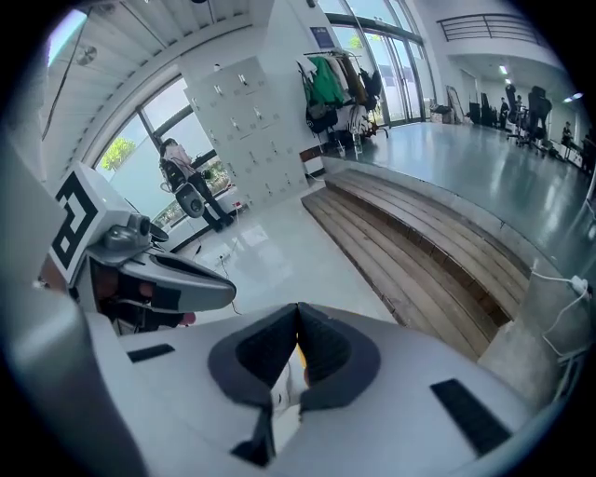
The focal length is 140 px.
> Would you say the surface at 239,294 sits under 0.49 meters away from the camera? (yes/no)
no
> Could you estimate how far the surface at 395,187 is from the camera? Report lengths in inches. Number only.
37.6
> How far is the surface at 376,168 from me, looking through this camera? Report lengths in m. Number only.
1.129
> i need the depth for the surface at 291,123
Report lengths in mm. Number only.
1816
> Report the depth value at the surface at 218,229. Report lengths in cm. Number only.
215.6
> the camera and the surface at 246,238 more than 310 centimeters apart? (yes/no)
no
